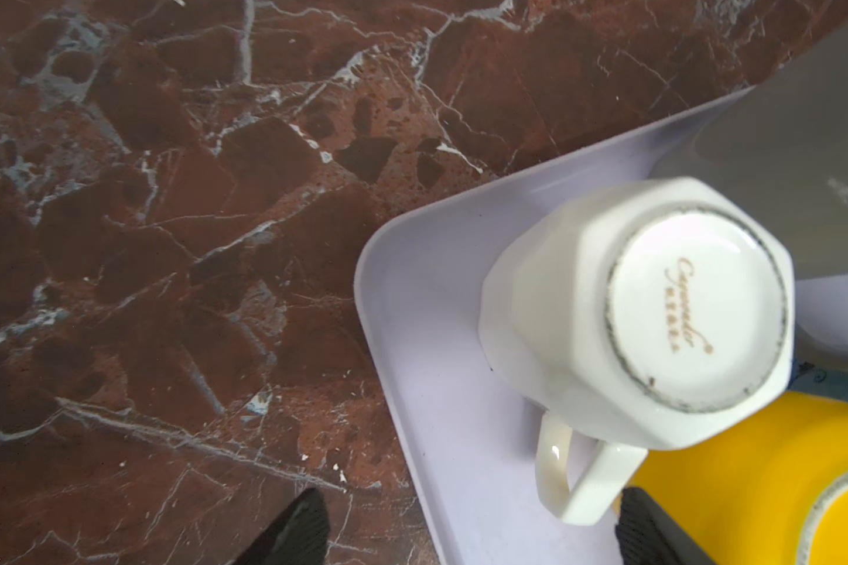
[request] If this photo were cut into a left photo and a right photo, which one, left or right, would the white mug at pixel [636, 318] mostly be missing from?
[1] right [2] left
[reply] 2
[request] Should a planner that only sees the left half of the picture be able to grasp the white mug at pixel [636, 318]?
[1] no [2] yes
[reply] 1
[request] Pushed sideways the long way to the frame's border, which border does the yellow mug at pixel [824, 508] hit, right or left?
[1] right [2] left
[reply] 2
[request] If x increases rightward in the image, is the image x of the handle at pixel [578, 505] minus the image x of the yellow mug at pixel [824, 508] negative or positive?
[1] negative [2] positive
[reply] 1
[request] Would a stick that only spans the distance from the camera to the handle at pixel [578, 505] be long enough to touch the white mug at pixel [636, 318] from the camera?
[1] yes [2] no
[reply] 1
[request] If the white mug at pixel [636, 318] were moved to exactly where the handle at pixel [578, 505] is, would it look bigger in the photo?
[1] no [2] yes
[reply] 1
